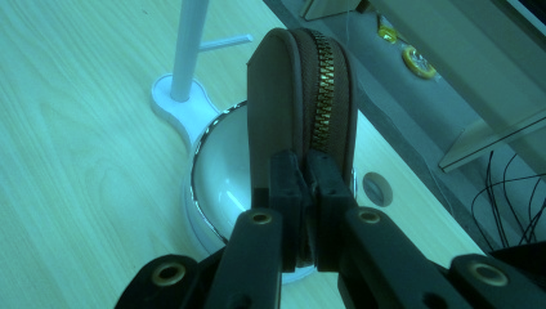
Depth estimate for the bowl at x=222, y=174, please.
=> About 261 mm.
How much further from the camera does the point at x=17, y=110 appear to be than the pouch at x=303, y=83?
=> About 132 mm.
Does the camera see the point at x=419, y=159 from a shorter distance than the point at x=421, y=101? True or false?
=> True.
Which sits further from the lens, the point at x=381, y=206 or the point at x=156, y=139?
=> The point at x=381, y=206.
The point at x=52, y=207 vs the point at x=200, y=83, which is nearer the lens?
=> The point at x=52, y=207.
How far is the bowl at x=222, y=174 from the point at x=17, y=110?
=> About 188 mm.
